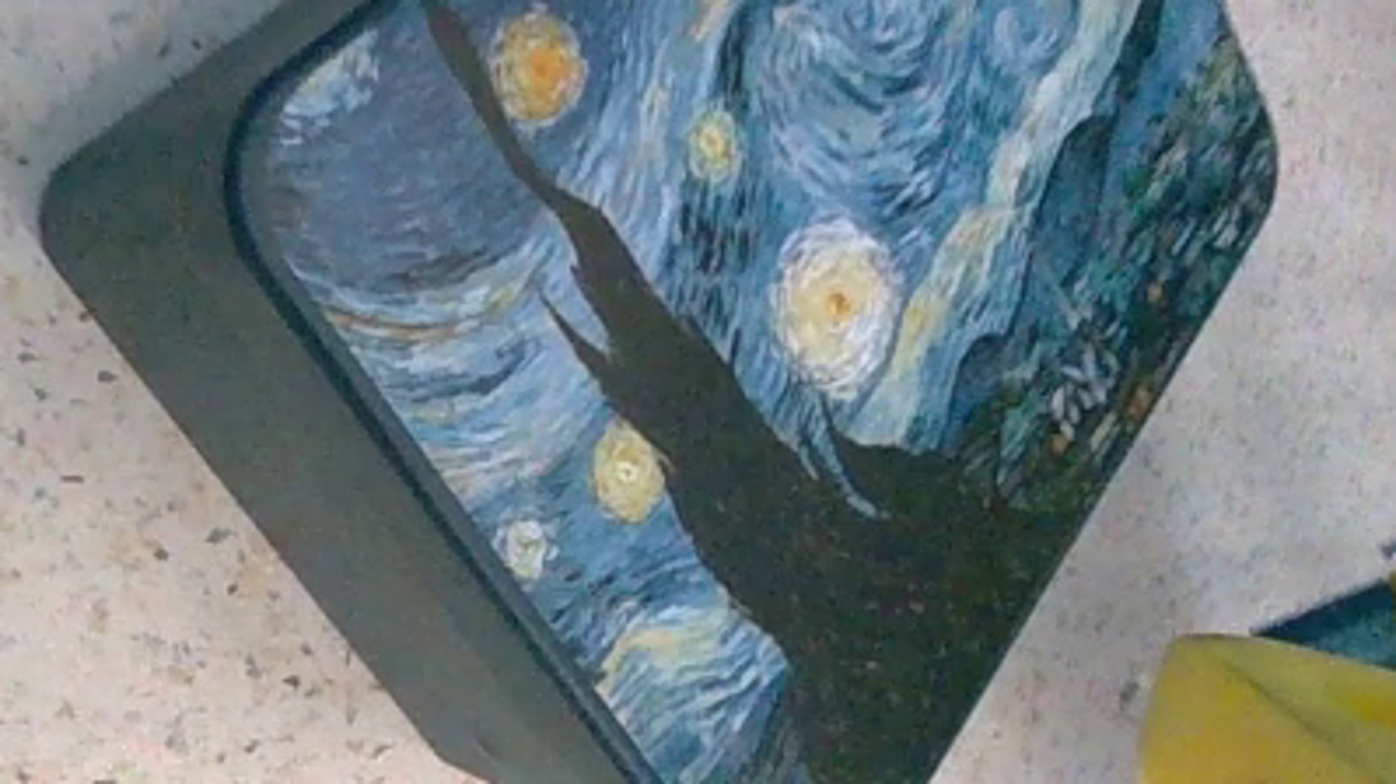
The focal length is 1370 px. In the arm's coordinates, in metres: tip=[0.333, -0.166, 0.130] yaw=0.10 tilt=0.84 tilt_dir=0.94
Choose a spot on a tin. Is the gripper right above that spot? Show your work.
Tin: pixel (785, 236)
Spot straight below the gripper: (15, 523)
Offset right in the picture ≈ 0.071 m
Offset up in the picture ≈ 0.039 m
Picture right, in the arm's axes = (cos(yaw), sin(yaw)) = (cos(0.10), sin(0.10)) = (0.995, 0.100)
Picture up, in the arm's axes = (-sin(yaw), cos(yaw)) = (-0.100, 0.995)
Move = offset right × picture right + offset up × picture up = 0.071 × (0.995, 0.100) + 0.039 × (-0.100, 0.995) = (0.067, 0.046) m
New position = tip + move = (0.333, -0.166) + (0.067, 0.046) = (0.400, -0.120) m
Length of the move = √(0.067² + 0.046²) = 0.081 m
Lined up (within 0.02 m)? 0.081 ≥ 0.02, so no
